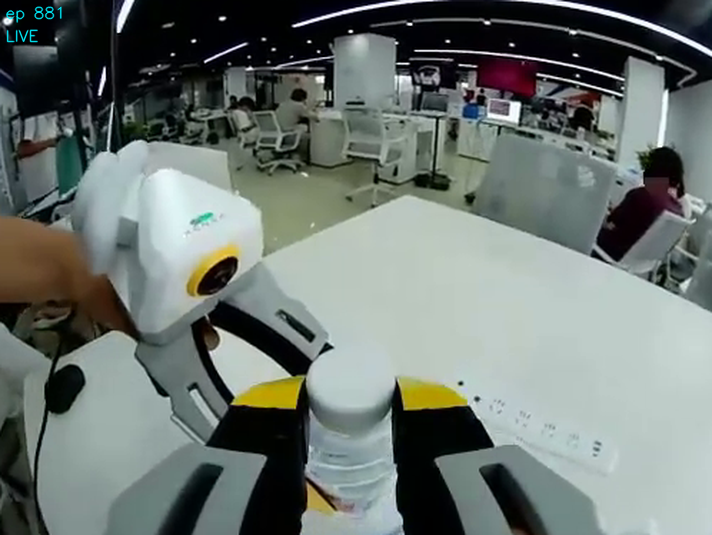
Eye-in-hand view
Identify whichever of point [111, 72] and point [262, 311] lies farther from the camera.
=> I'd go with point [111, 72].
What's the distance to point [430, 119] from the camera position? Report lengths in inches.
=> That's 134.9 inches.
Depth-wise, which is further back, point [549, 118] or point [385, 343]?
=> point [549, 118]
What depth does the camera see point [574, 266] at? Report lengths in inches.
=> Estimated at 25.4 inches.
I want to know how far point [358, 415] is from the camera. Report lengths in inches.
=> Roughly 3.7 inches.
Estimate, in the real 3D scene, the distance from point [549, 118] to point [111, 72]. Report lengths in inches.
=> approx 241.4 inches
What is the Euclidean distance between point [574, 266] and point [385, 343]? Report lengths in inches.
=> approx 22.5 inches
